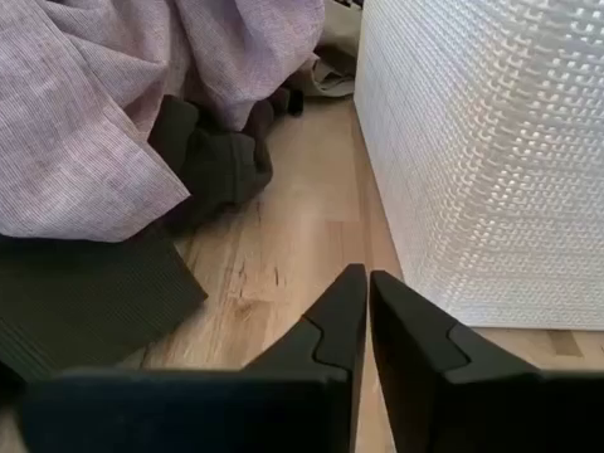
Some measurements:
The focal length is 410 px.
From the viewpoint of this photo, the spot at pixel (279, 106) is 41.7cm away.
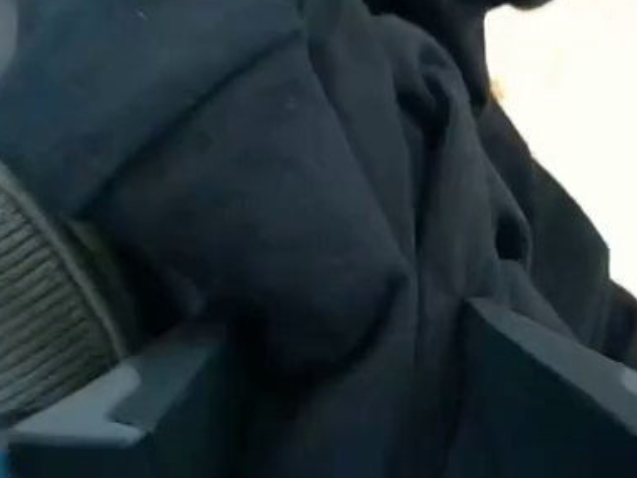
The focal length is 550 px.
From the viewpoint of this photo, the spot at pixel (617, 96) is 27.9cm away.
